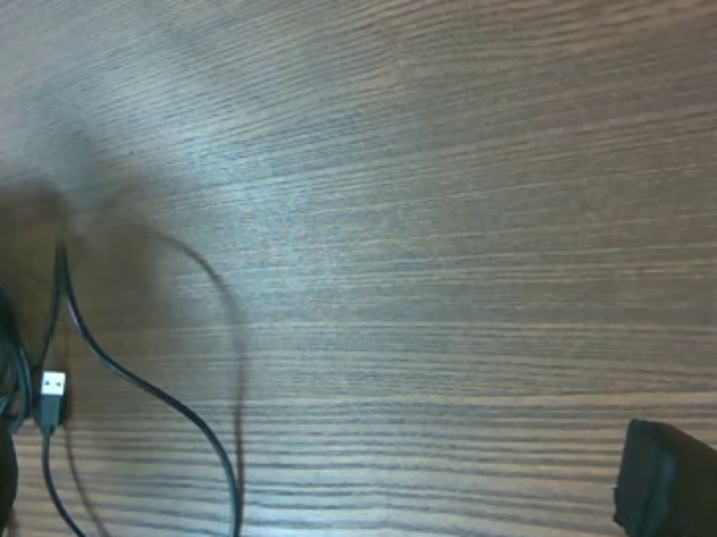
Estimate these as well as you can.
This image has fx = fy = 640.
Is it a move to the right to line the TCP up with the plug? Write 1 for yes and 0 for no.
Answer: 0
